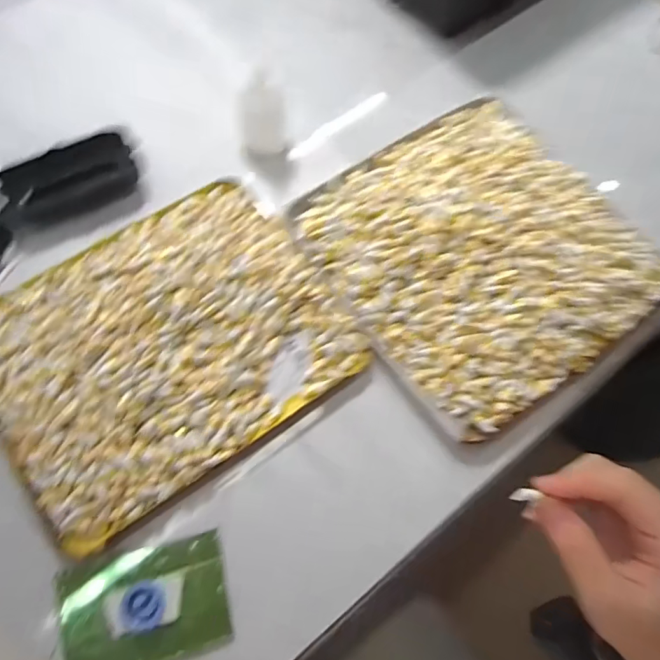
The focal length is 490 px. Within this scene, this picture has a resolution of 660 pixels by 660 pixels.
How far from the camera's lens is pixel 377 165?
0.424 meters

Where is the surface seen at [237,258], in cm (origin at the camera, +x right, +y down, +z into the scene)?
(-7.1, -5.4, 37.5)

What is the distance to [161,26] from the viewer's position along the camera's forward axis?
525mm

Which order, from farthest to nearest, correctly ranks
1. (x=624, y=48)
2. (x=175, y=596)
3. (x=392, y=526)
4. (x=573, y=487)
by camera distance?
(x=624, y=48)
(x=392, y=526)
(x=175, y=596)
(x=573, y=487)

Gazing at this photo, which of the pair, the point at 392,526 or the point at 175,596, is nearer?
the point at 175,596

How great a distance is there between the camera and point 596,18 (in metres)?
0.523

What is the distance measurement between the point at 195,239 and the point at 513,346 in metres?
0.253

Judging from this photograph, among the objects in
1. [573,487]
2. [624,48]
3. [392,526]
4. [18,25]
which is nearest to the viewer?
[573,487]

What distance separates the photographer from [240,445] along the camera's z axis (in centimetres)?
32.9

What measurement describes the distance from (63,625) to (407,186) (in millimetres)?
390

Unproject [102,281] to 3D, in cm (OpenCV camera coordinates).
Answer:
(-17.0, -3.6, 36.4)

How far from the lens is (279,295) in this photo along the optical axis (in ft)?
1.207

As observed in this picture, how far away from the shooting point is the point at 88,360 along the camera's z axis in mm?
337

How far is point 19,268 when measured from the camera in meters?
0.389

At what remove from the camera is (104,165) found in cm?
41.3

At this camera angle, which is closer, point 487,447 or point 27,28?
point 487,447

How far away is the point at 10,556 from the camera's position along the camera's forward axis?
30.1cm

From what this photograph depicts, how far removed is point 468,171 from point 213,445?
0.294 m

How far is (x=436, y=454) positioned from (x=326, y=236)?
0.611 ft

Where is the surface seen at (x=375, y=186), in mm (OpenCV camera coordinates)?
(37, -115, 405)

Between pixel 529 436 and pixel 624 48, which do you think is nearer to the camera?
pixel 529 436

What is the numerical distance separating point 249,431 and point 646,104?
491 mm

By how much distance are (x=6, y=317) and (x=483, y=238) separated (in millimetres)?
360
